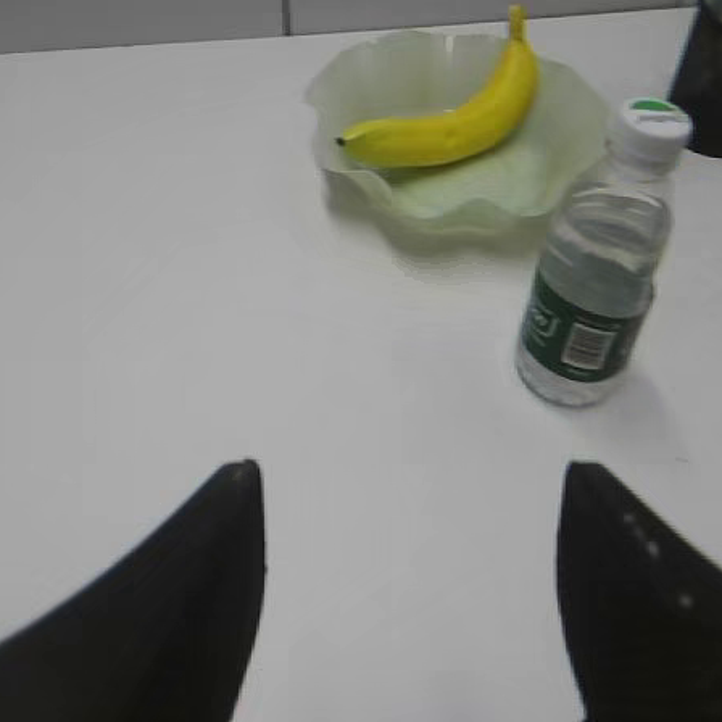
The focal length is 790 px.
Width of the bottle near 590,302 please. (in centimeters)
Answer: roughly 5.1 cm
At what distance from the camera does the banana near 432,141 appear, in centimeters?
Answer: Maybe 55.0 cm.
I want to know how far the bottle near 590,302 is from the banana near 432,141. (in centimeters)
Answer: Straight line: 21.7 cm.
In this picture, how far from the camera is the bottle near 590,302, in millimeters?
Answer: The depth is 377 mm.
